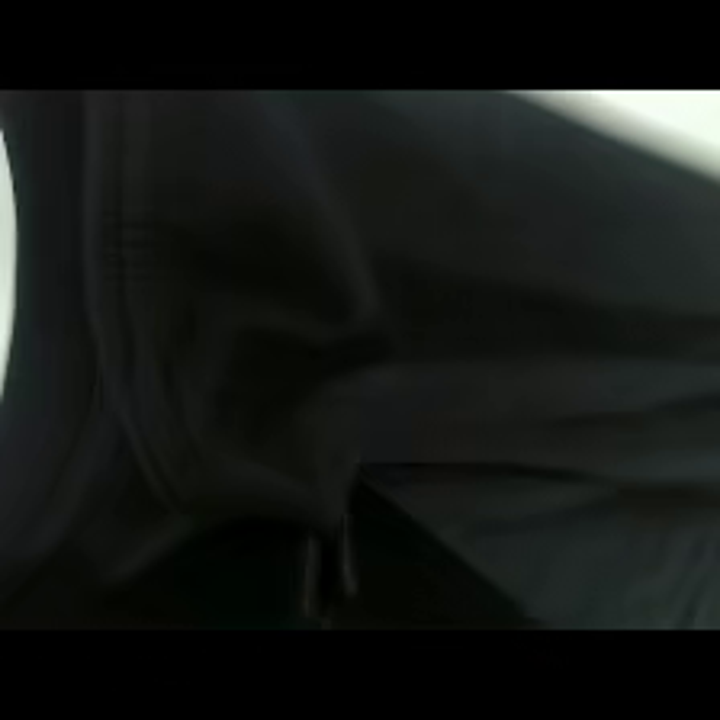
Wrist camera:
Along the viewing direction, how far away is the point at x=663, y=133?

~25.2 centimetres

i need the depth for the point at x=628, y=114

~24.3 centimetres

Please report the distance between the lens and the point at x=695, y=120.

~25.8 centimetres

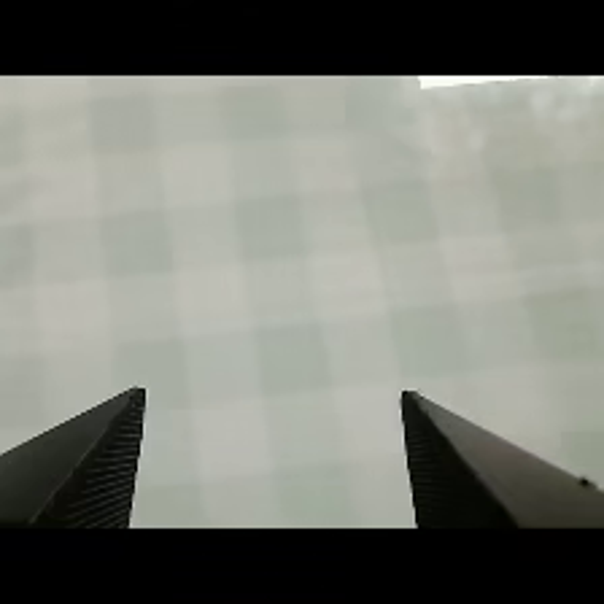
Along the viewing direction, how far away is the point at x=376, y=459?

~34.2 centimetres

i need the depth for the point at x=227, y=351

~35.3 centimetres

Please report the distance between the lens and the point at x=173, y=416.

~34.4 centimetres

